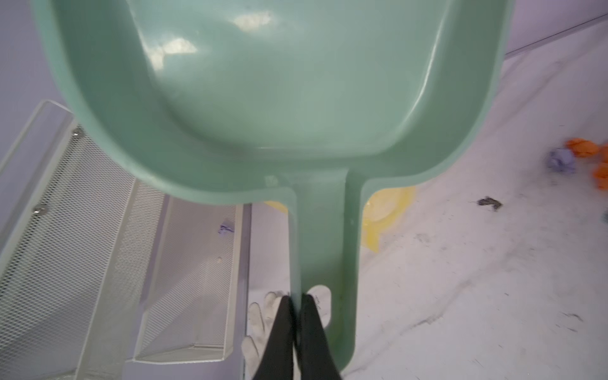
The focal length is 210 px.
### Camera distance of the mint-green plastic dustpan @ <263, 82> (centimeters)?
Roughly 9.5 cm.

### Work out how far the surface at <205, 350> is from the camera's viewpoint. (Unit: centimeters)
It's roughly 35.1 cm from the lens.

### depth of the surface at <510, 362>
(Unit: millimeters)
That's 298 mm.

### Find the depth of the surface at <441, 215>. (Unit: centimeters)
Somewhere near 40.0 cm.

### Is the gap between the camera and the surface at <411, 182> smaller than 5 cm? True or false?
false

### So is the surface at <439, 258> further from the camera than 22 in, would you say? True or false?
false

